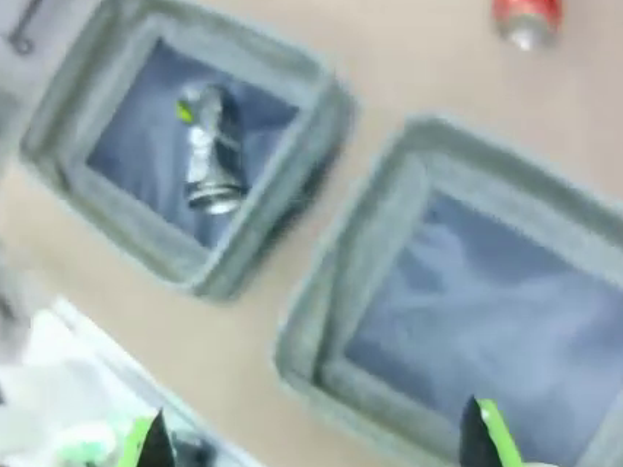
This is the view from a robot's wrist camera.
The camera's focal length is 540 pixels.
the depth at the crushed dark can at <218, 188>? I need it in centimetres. 44.8 cm
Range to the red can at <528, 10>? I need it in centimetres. 36.3 cm
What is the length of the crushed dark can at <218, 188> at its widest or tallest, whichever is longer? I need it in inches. 4.6 in
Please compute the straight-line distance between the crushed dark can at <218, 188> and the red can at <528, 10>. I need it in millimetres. 303 mm
